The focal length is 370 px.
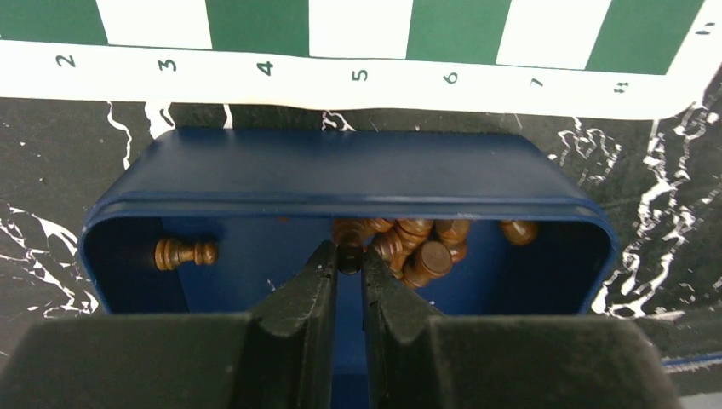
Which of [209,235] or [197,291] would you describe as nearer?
[209,235]

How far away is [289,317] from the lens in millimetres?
76

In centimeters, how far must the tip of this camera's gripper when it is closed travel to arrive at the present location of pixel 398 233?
3.3

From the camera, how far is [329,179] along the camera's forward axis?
0.125 m

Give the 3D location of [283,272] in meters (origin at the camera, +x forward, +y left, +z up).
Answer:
(0.203, 0.039, -0.035)

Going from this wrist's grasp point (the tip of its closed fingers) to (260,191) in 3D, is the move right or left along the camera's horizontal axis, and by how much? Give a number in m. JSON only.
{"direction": "left", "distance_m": 0.027}

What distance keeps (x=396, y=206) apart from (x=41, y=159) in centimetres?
15.8

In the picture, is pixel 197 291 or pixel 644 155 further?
pixel 197 291

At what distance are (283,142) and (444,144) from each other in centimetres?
6.5

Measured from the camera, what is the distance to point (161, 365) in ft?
0.101

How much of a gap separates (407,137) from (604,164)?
0.102 meters

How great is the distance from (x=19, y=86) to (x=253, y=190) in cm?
10.9

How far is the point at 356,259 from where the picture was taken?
0.461 feet

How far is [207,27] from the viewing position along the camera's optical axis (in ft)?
0.436

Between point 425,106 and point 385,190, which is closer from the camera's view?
point 385,190

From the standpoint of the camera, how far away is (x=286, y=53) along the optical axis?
13.9 centimetres

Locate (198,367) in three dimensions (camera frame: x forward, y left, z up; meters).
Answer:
(0.031, 0.013, -0.013)

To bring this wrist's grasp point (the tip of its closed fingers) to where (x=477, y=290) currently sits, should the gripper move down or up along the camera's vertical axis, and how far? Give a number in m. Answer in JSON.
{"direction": "down", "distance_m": 0.032}

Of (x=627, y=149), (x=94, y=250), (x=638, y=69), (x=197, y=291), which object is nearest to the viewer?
(x=94, y=250)

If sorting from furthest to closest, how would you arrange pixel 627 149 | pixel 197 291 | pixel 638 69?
pixel 197 291, pixel 627 149, pixel 638 69

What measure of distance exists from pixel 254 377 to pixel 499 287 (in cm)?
20.2

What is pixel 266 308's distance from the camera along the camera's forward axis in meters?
0.082

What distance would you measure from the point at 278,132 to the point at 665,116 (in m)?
0.173

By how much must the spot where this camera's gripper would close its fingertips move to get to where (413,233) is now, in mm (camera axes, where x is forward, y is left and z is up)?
(22, -30, 6)

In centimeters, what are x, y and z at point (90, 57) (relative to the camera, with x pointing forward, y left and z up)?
(13.6, 9.9, 5.6)

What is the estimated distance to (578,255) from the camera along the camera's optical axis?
0.477 feet

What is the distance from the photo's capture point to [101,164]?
162 mm
